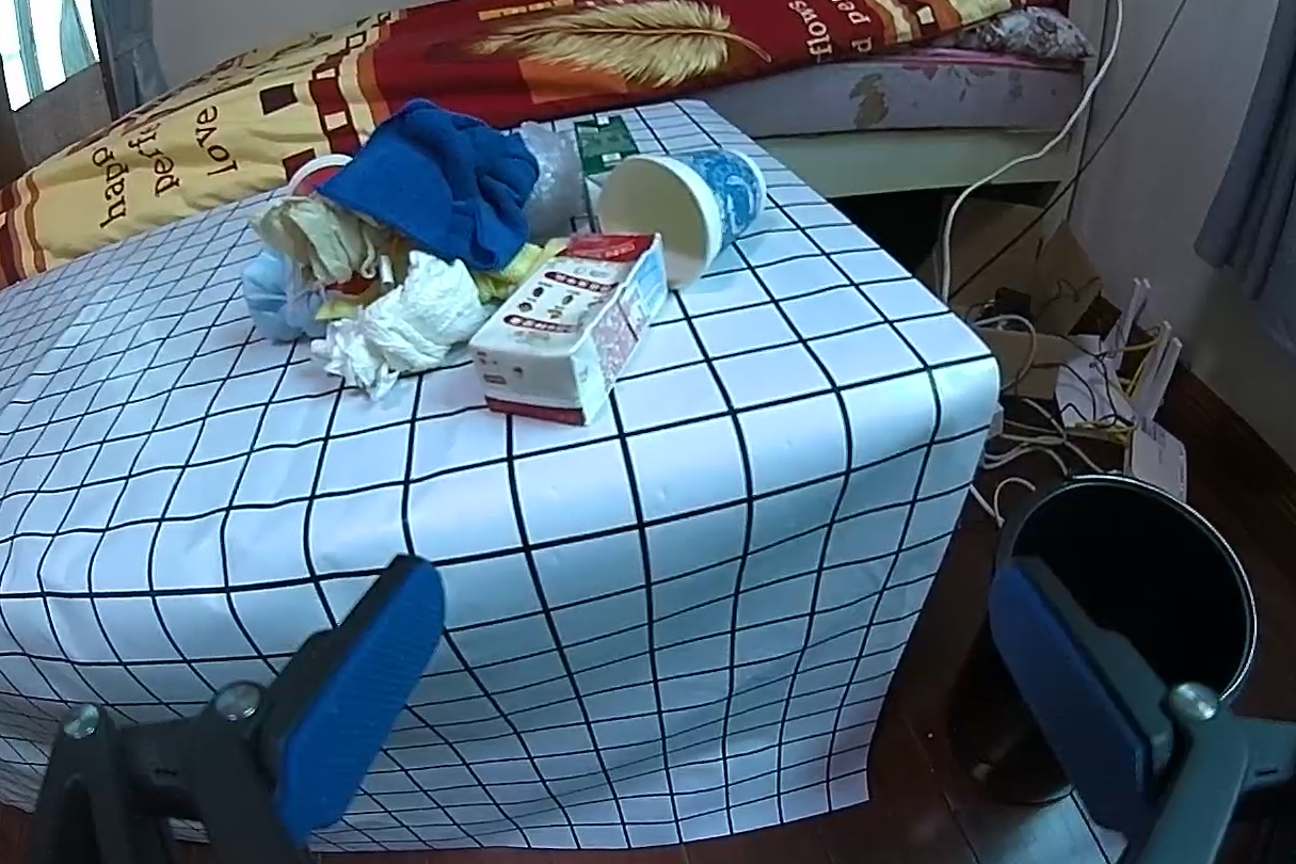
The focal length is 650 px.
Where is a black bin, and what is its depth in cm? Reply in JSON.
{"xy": [1135, 555], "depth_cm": 49.1}
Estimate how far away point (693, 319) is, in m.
0.324
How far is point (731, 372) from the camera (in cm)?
28.7
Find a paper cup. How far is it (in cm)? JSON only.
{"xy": [703, 198], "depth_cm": 31.6}
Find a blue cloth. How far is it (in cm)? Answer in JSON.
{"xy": [448, 179], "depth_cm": 32.1}
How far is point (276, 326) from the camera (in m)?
0.319
